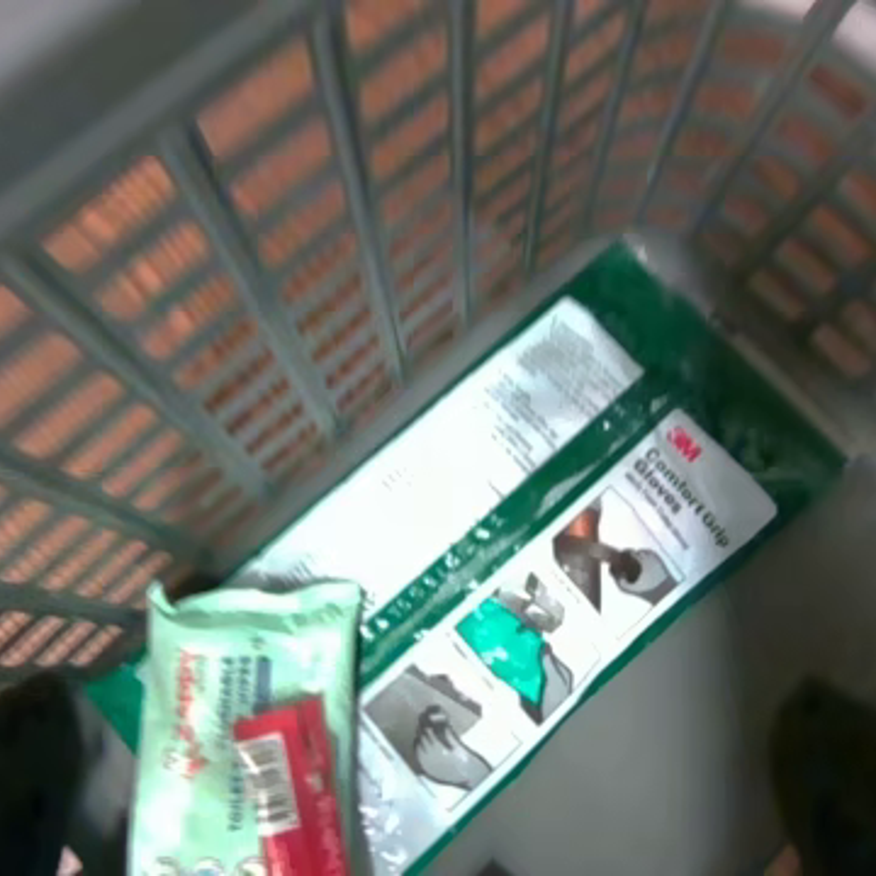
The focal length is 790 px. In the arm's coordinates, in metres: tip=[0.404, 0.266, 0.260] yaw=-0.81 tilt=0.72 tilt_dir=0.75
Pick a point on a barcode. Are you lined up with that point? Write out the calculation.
Barcode: at (264, 762)
Going straight down, the gripper lands at: (409, 673)
Error right in the image ≈ -0.052 m
Error up in the image ≈ -0.031 m
Image right, in the arm's axes = (cos(yaw), sin(yaw)) = (cos(-0.81), sin(-0.81)) = (0.689, -0.724)
Image up, in the arm's axes = (-sin(yaw), cos(yaw)) = (0.724, 0.689)
Move = error right · image right + error up · image up = -0.052 · (0.689, -0.724) + (-0.031) · (0.724, 0.689) = (-0.058, 0.016) m
Target = tip + move = (0.404, 0.266) + (-0.058, 0.016) = (0.346, 0.282) m
Length of the move = √((-0.058)² + 0.016²) = 0.060 m
Lined up (within 0.02 m)? 0.060 ≥ 0.02, so no
